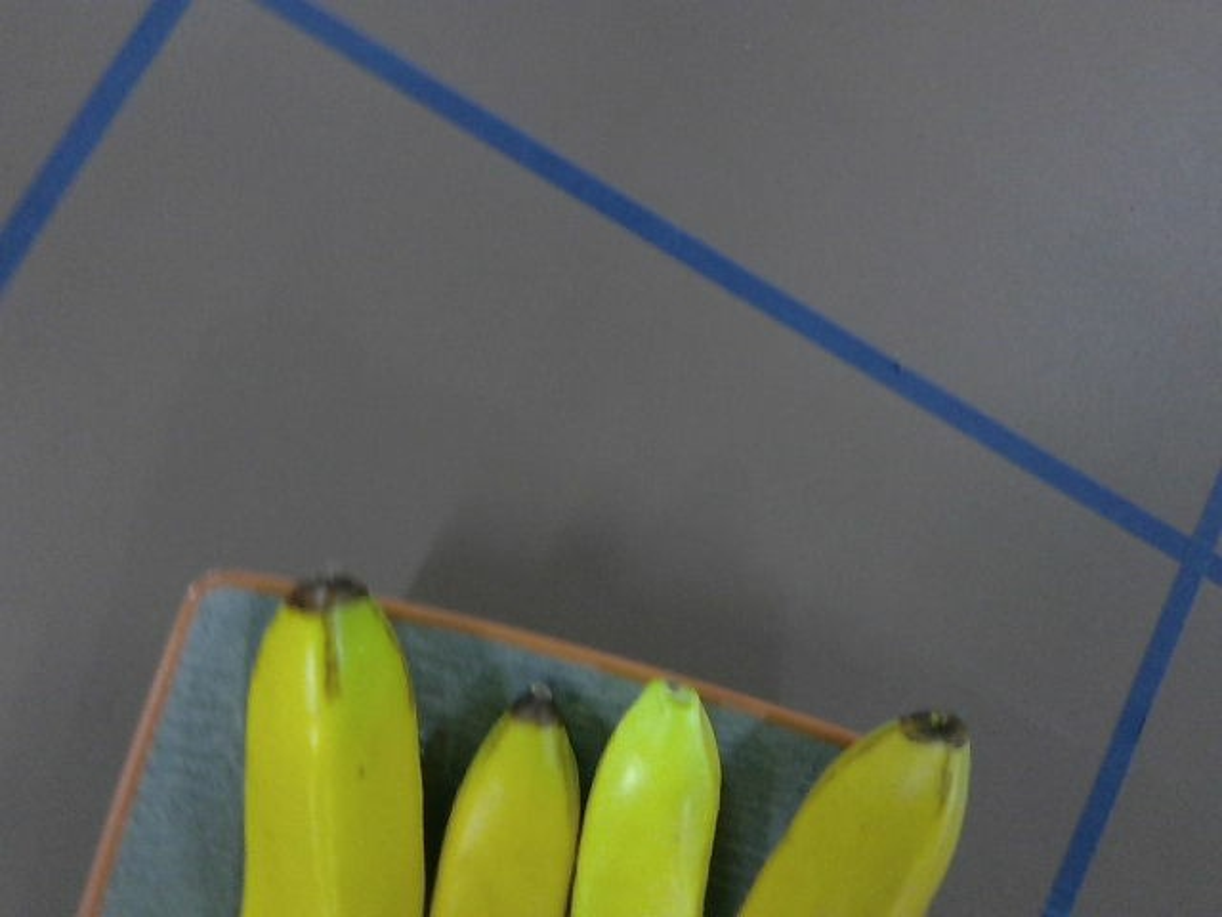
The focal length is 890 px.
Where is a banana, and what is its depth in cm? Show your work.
Pixel: (333, 734)
Endpoints: (247, 746), (419, 746)
Size in the image = 419 - 247 = 172 px
Real size ~ 3.7 cm
Distance = focal length * real size / size in the image = 890 * 3.7 / 172 = 19.1 cm
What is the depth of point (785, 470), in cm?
30.5
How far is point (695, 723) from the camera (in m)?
0.215
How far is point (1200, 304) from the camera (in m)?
0.335
